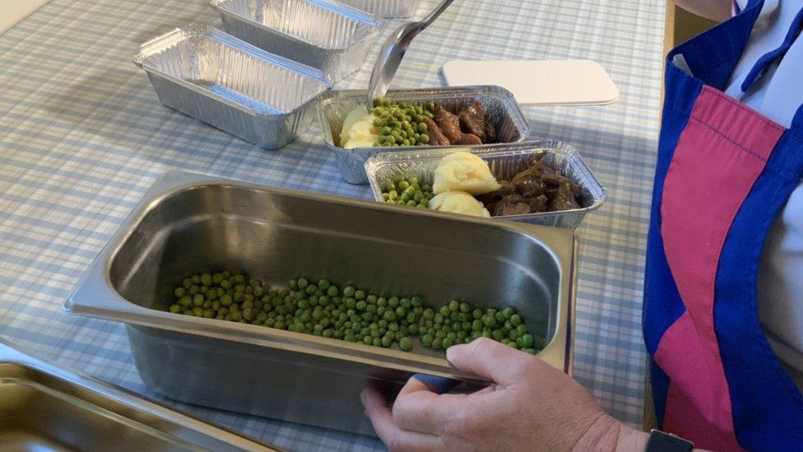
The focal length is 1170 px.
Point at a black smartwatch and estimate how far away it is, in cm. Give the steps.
Position in the image: (667, 443)
Endpoints: (647, 440), (693, 446)
Apparent size = √((693 − 647)² + (446 − 440)²) = 46 px
True size ≈ 2.6 cm
Depth = focal length × true size / apparent size = 1170 × 2.6 / 46 = 66.1 cm
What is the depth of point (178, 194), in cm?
80.0
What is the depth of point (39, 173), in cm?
92.9
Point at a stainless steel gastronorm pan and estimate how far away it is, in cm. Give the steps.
Position in the image: (308, 251)
Endpoints: (66, 305), (572, 284)
Apparent size = √((572 − 66)² + (305 − 284)²) = 506 px
True size ≈ 34.3 cm
Depth = focal length × true size / apparent size = 1170 × 34.3 / 506 = 79.3 cm
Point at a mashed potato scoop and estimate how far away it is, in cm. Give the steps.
Position in the image: (463, 174)
Endpoints: (435, 172), (495, 179)
Apparent size = √((495 − 435)² + (179 − 172)²) = 60 px
True size ≈ 4.6 cm
Depth = focal length × true size / apparent size = 1170 × 4.6 / 60 = 89.7 cm
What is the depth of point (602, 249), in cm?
88.6
